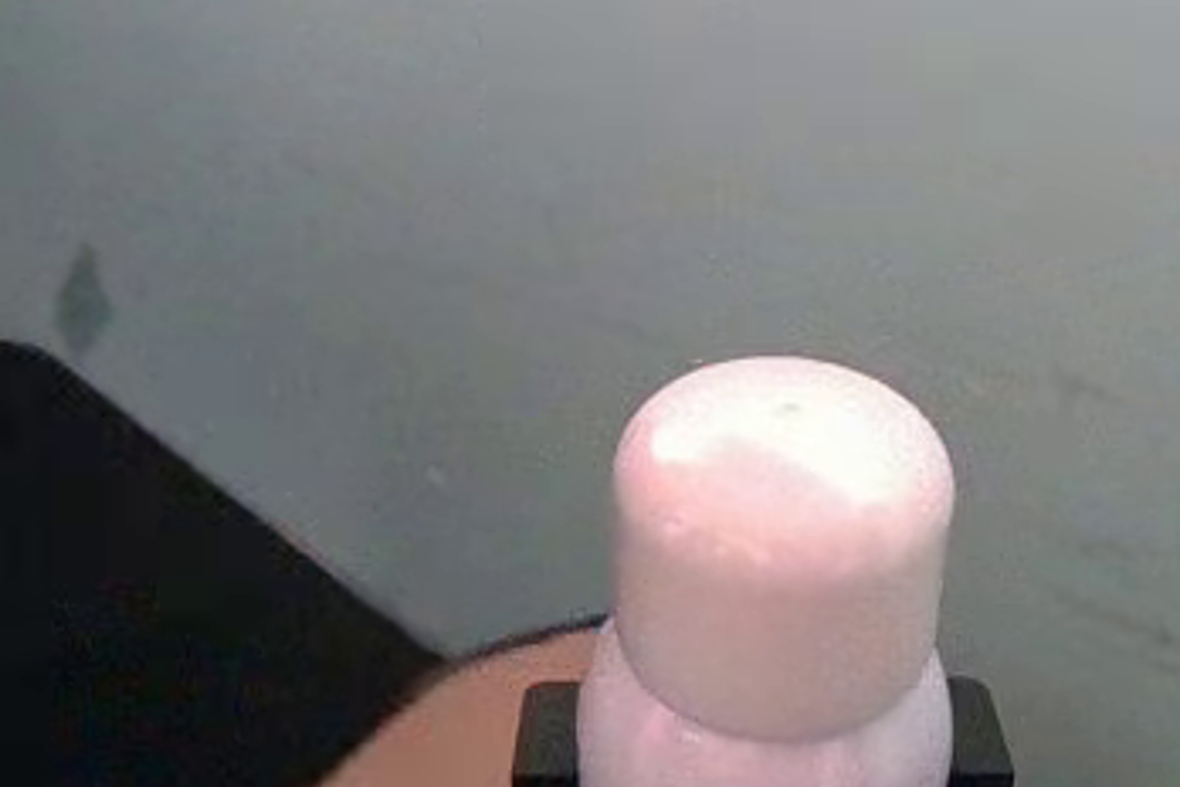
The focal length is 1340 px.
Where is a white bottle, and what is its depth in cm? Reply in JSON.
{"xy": [764, 700], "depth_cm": 12.5}
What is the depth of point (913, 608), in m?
0.127
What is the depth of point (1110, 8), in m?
0.360
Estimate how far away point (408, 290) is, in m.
0.590
